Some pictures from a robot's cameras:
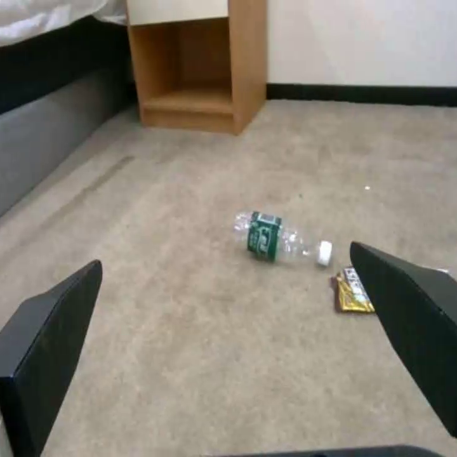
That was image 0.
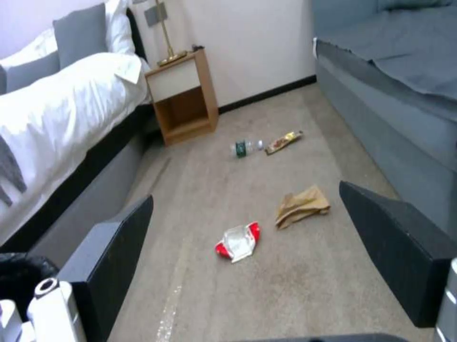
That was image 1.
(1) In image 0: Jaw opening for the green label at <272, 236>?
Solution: 5.5 cm
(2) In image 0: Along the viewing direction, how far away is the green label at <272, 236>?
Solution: 56.1 cm
